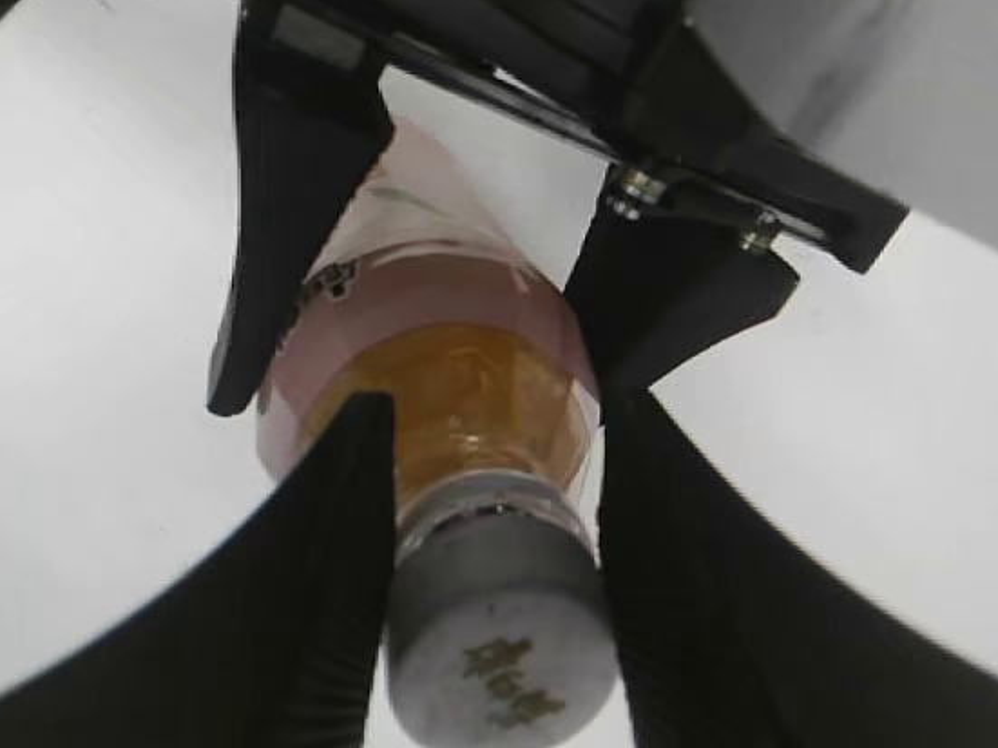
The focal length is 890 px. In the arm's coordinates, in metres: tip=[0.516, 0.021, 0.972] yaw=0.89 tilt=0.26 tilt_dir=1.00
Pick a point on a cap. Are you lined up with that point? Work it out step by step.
Cap: pixel (499, 649)
Where the gripper would land: (502, 467)
Error right in the picture ≈ -0.008 m
Error up in the picture ≈ -0.006 m
Picture right, in the arm's axes = (cos(yaw), sin(yaw)) = (cos(0.89), sin(0.89)) = (0.629, 0.777)
Picture up, in the arm's axes = (-sin(yaw), cos(yaw)) = (-0.777, 0.629)
Move = error right * picture right + error up * picture up = -0.008 * (0.629, 0.777) + (-0.006) * (-0.777, 0.629) = (0.000, -0.010) m
Target = tip + move = (0.516, 0.021) + (0.000, -0.010) = (0.516, 0.011) m
Length of the move = sqrt(0.000^2 + (-0.010)^2) = 0.010 m
Lined up (within 0.02 m)? 0.010 < 0.02, so yes
